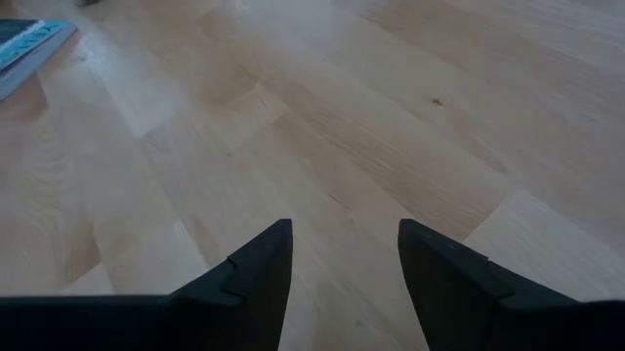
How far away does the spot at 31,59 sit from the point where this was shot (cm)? Around 27.6 cm.
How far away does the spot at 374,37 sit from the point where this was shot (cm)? Around 21.3 cm.
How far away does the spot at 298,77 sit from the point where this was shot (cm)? Around 20.6 cm.
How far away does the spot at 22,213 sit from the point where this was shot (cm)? Around 19.0 cm.
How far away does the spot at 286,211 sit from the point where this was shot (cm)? Around 15.7 cm.
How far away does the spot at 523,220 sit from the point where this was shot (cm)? Around 13.3 cm.
